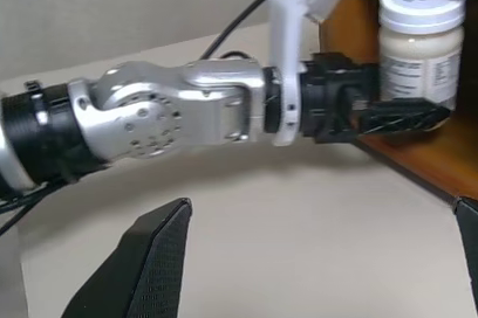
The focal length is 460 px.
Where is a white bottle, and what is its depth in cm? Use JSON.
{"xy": [422, 15], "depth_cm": 28.0}
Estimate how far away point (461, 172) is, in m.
0.304
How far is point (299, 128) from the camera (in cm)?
30.7
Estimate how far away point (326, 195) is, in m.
0.333
